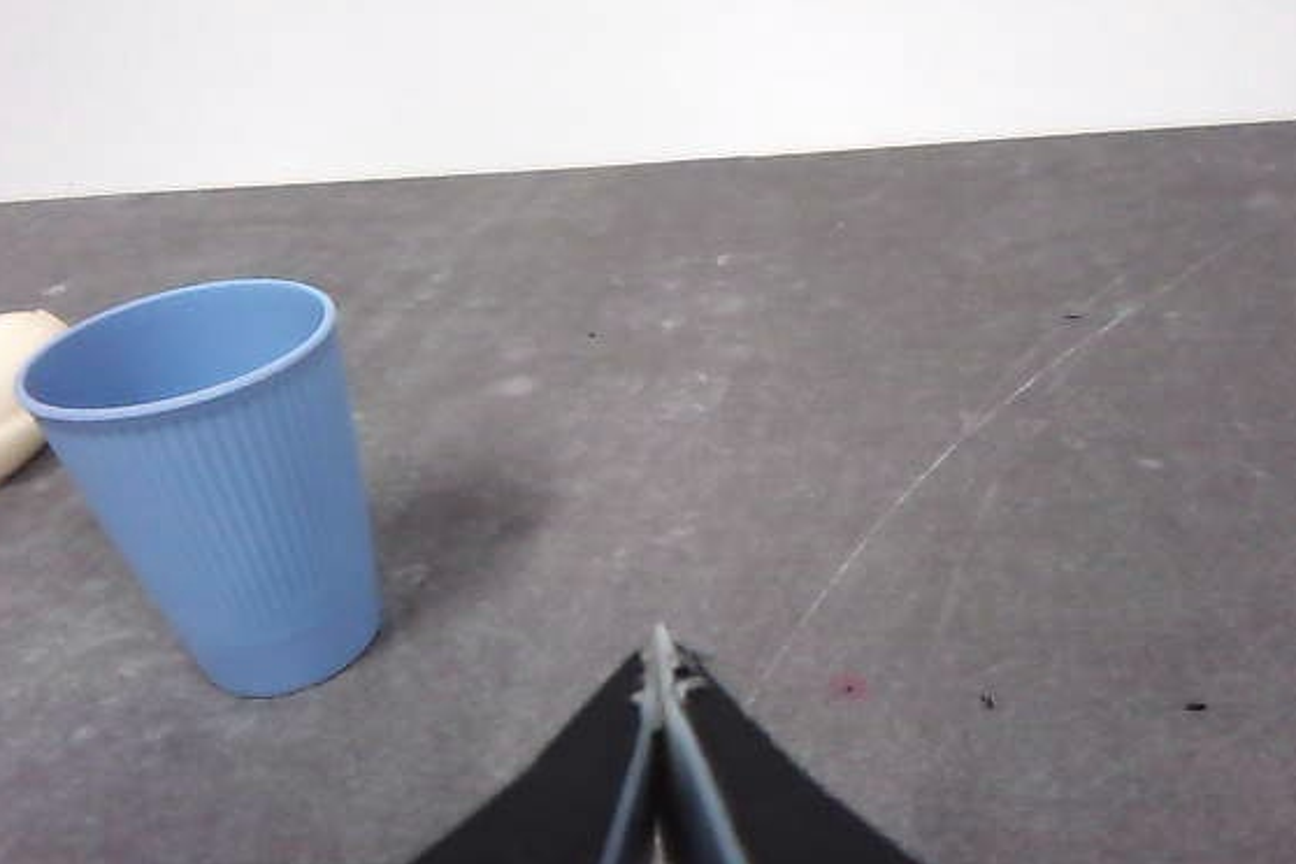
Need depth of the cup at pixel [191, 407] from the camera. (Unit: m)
That's 0.253 meters.

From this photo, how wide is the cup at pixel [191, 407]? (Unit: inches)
Roughly 2.7 inches.

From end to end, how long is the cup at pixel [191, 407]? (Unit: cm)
It measures roughly 11.8 centimeters.

